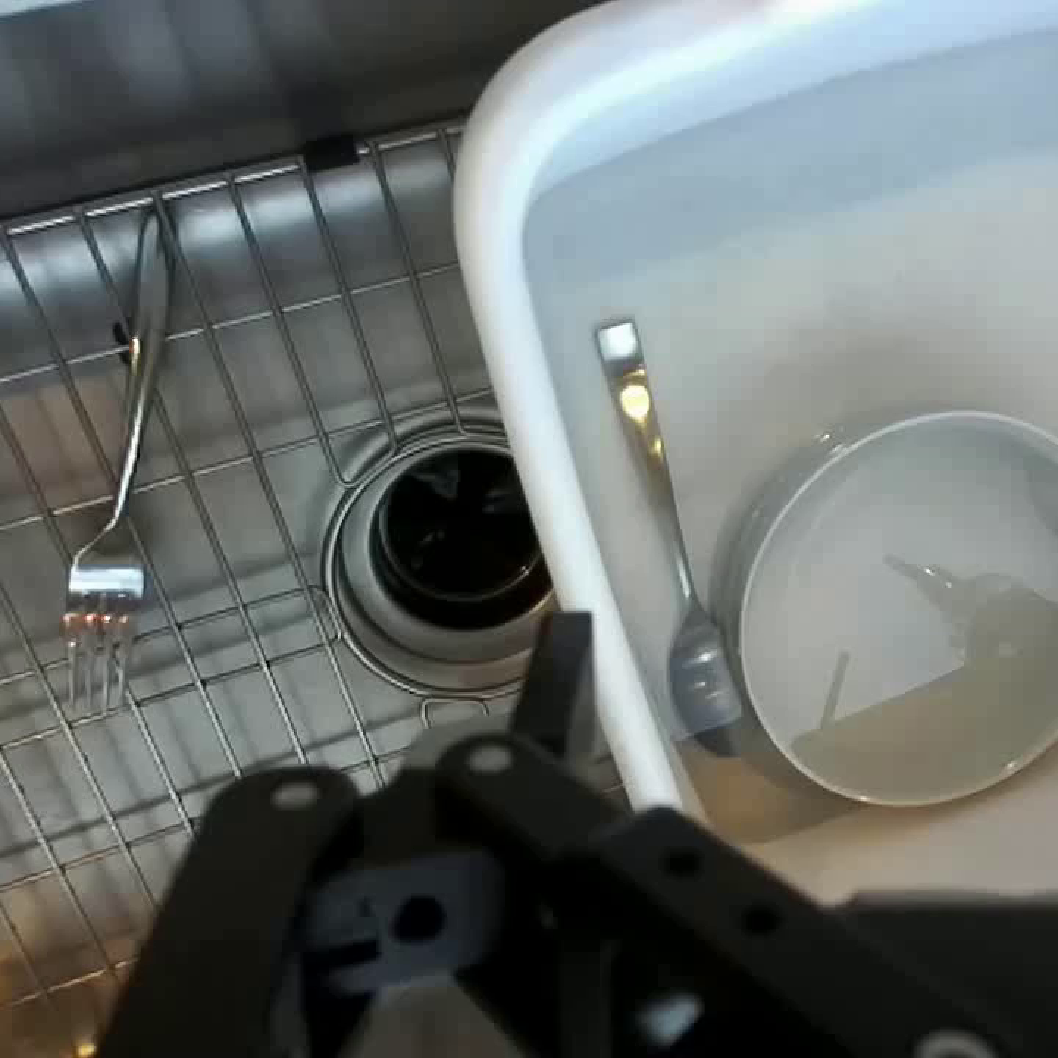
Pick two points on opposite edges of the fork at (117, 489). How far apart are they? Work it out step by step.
Real span ≈ 21.0 cm
Opposite edges: (90, 714), (151, 208)
Span in the image = √((151 - 90)² + (714 - 208)²) = 510 px
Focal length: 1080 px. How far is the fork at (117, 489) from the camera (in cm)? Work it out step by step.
Depth = focal length × real span / span in the image = 1080 × 21.0 / 510 = 44.5 cm
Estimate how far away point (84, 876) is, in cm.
47.7
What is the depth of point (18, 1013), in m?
0.483
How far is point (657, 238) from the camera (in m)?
0.434
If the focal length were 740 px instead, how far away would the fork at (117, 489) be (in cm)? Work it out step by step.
Depth = focal length × real span / span in the image = 740 × 21.0 / 510 = 30.5 cm
